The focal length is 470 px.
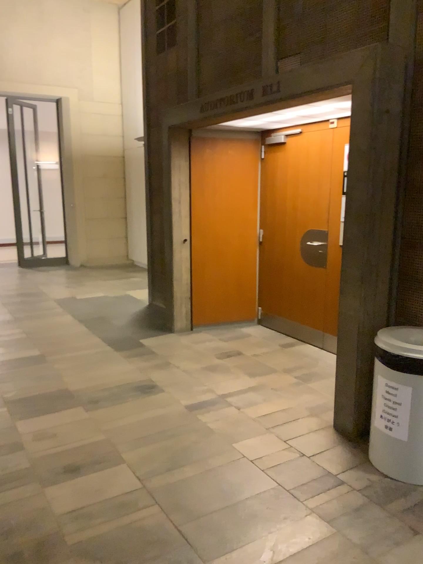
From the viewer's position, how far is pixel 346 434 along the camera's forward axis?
9.47 feet

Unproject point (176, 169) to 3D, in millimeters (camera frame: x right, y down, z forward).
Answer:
(-347, -1073, 4754)

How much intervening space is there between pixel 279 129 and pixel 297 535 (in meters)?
3.63

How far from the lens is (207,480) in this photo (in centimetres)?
245

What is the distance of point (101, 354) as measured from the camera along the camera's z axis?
4281mm

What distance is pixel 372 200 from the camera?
2721mm

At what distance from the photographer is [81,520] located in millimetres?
2160

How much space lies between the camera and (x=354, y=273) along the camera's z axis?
279cm

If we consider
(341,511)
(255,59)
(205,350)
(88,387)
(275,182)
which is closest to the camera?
(341,511)

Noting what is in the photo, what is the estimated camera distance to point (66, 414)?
10.3 feet

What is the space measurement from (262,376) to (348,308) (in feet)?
4.17

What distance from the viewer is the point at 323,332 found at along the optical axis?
4.46 metres

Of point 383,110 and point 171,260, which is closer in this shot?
point 383,110

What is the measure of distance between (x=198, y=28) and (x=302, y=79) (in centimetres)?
212

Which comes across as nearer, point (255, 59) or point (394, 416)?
point (394, 416)

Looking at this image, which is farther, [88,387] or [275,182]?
[275,182]

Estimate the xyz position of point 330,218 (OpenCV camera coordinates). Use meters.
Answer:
(1.09, -0.53, 4.28)

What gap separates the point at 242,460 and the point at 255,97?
8.12 ft

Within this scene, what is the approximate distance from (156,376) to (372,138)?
7.85 ft

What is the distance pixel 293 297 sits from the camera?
4848 millimetres

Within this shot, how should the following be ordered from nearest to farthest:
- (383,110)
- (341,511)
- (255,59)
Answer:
(341,511)
(383,110)
(255,59)

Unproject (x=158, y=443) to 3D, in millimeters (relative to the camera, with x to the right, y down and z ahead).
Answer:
(-311, 999, 2812)

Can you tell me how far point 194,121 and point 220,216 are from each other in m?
1.07
